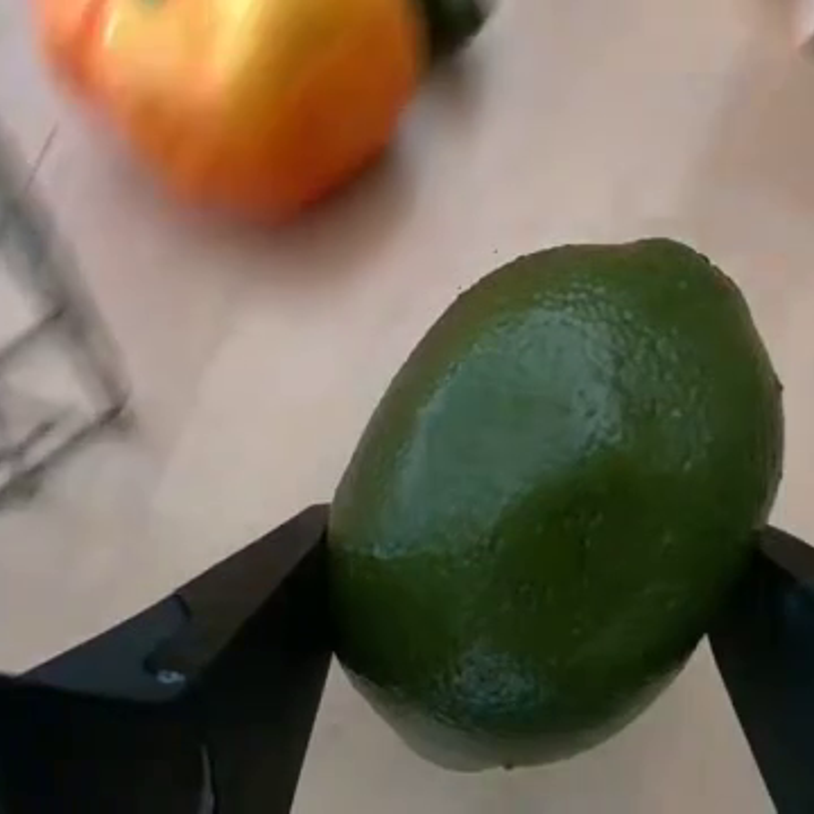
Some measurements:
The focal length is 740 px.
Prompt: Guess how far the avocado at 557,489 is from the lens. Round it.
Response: 8 cm

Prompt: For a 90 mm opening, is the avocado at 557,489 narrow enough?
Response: yes

